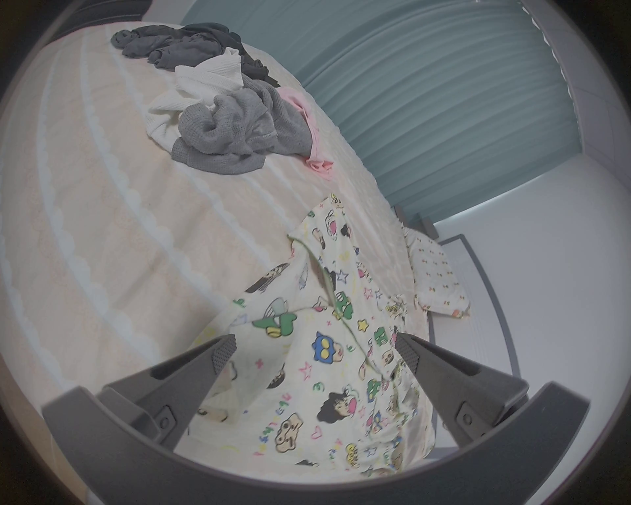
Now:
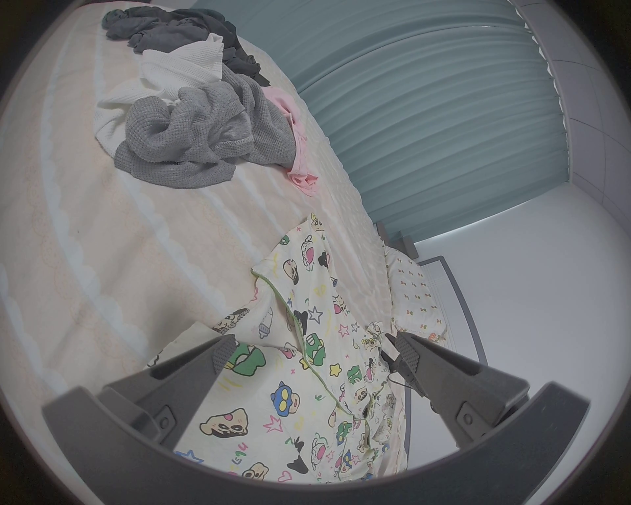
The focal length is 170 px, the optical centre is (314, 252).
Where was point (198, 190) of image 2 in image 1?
[239, 176]
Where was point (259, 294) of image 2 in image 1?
[295, 253]
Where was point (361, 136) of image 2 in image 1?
[369, 122]
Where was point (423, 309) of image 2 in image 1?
[446, 286]
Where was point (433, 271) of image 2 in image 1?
[454, 249]
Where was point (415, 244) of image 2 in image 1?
[435, 224]
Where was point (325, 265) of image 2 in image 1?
[347, 235]
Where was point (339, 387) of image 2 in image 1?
[367, 342]
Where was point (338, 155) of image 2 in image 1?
[350, 142]
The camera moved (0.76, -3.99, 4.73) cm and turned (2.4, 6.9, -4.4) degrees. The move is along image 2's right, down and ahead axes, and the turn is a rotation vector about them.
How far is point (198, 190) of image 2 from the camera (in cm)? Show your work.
Match in image 1: (239, 176)
Lens distortion: too large to triangulate
Depth ≈ 16.7 cm
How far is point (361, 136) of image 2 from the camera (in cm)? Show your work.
Match in image 1: (369, 122)
Lens distortion: too large to triangulate
Depth ≈ 112.2 cm
